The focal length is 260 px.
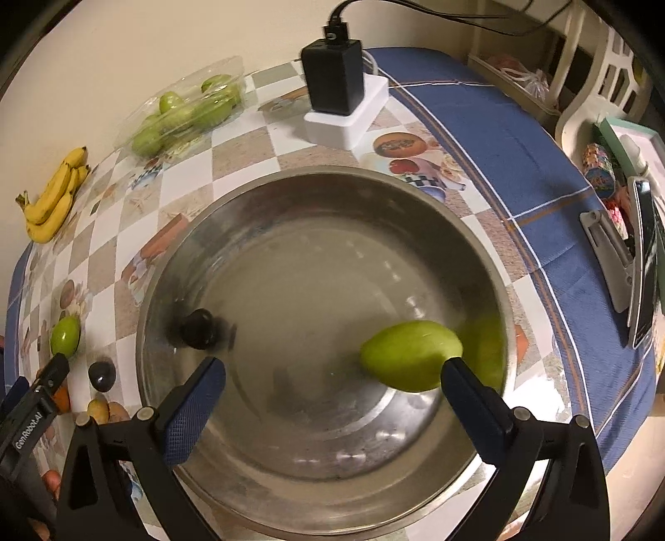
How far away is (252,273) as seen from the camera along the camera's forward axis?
0.171 meters

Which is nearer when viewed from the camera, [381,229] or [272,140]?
[381,229]

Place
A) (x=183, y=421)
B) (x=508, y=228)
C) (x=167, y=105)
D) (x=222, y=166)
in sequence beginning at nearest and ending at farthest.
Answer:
(x=183, y=421)
(x=508, y=228)
(x=222, y=166)
(x=167, y=105)

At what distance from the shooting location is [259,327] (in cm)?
15.9

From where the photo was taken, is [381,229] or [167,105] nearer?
[381,229]

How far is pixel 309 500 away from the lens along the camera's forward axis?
11.2 centimetres

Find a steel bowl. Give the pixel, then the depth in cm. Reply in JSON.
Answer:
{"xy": [491, 266], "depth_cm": 12.4}

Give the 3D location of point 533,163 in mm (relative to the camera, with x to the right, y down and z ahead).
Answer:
(217, -132, 184)

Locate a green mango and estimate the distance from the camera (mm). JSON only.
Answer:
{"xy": [410, 354], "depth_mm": 114}

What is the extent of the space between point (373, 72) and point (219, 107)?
0.639 ft

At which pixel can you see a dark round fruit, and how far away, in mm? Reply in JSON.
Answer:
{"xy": [199, 328], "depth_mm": 143}

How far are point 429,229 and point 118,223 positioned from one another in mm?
317

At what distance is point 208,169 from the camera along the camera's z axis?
21.6 centimetres

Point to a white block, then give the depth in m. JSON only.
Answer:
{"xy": [350, 127], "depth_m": 0.182}

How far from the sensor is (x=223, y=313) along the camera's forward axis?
0.164 metres

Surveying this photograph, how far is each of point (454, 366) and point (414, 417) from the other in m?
0.062

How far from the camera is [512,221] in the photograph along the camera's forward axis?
16.6 cm

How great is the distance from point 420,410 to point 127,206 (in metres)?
0.349

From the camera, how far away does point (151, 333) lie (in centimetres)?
13.7

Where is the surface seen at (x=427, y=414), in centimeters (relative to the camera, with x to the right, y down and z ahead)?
(5.8, 7.7, 13.1)

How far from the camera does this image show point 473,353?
0.427 ft
